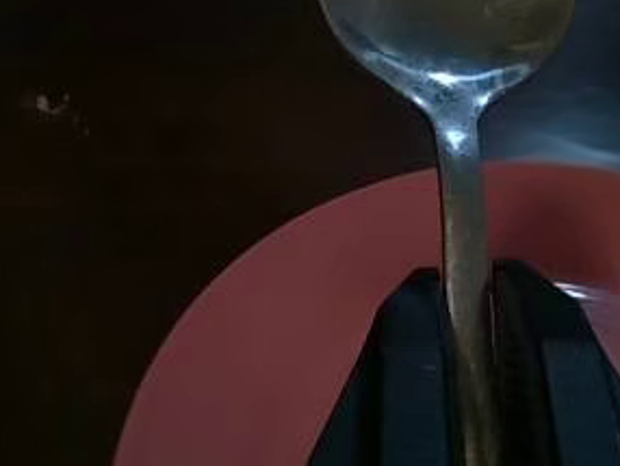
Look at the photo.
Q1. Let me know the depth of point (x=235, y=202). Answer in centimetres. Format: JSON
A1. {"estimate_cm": 29.3}

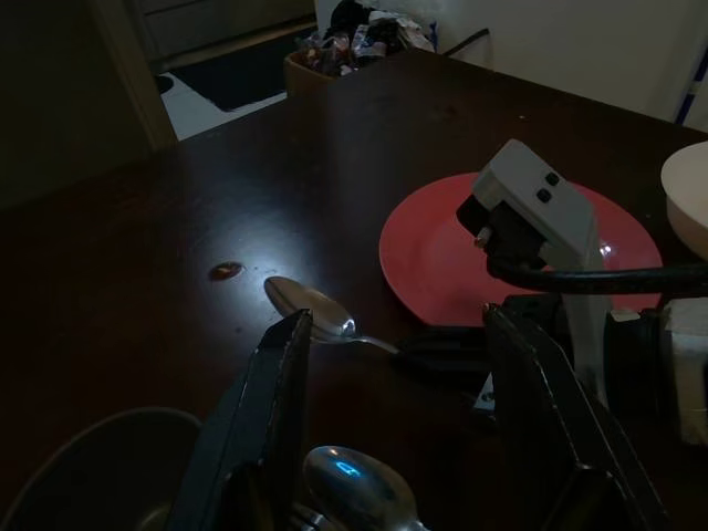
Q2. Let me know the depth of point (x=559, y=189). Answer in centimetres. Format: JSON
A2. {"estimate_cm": 18.2}

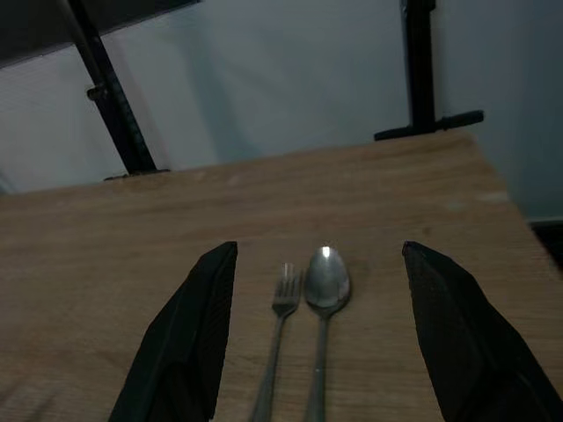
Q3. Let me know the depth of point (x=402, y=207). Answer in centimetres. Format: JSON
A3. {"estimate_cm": 39.3}

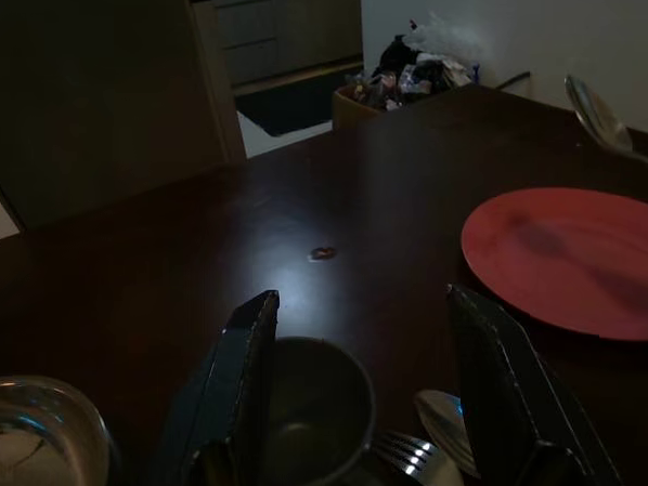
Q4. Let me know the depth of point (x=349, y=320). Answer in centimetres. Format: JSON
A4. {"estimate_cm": 36.4}

